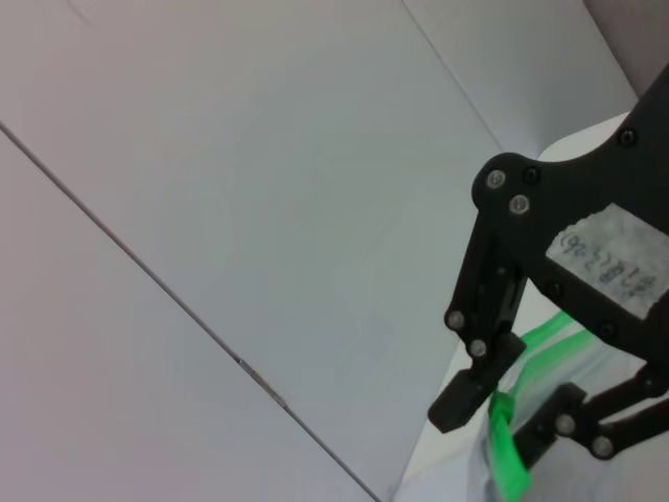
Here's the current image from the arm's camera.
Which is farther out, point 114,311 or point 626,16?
point 626,16

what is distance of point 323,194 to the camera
49.2 centimetres

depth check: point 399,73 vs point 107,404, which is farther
point 399,73

